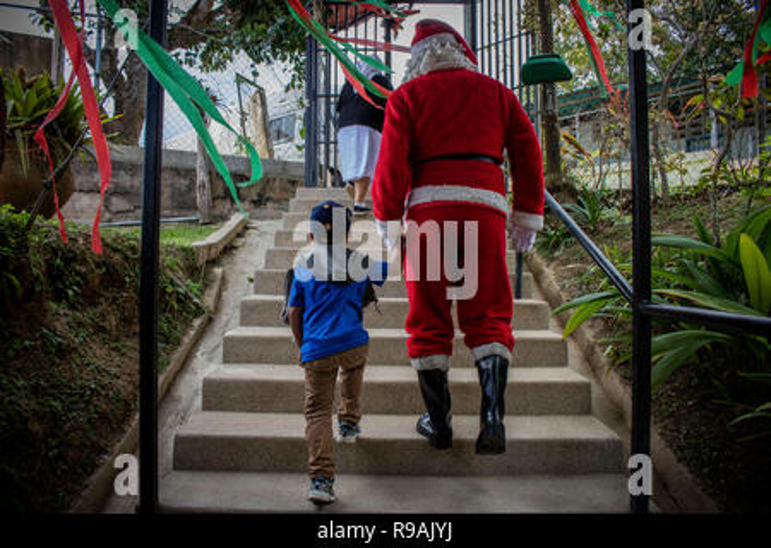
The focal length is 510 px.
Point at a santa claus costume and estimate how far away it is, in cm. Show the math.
Position in the image: (458, 197)
Opposite edges: (448, 26), (478, 451)
Span in pixels = √((478 - 448)² + (451 - 26)²) = 426 px
Physical span ≈ 169.7 cm
Distance = focal length · physical span / span in pixels = 510 · 169.7 / 426 = 203.2 cm
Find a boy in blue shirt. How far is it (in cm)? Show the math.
Position in the image: (329, 338)
Opposite edges: (326, 499), (336, 204)
Span in pixels = √((336 - 326)² + (499 - 204)²) = 295 px
Physical span ≈ 122.9 cm
Distance = focal length · physical span / span in pixels = 510 · 122.9 / 295 = 212.5 cm
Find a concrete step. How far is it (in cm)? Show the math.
Position in the image: (396, 495)
Opposite edges: (160, 492), (626, 495)
Span in pixels = √((626 - 160)² + (495 - 492)²) = 466 px
Physical span ≈ 190.7 cm
Distance = focal length · physical span / span in pixels = 510 · 190.7 / 466 = 208.7 cm
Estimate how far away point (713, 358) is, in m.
2.186
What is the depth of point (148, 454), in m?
1.864
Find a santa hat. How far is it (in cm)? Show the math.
Position in the image: (437, 35)
Opposite edges: (415, 29), (473, 52)
Span in pixels = √((473 - 415)² + (52 - 29)²) = 62 px
Physical span ≈ 26.7 cm
Distance = focal length · physical span / span in pixels = 510 · 26.7 / 62 = 219.6 cm
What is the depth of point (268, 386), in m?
2.577
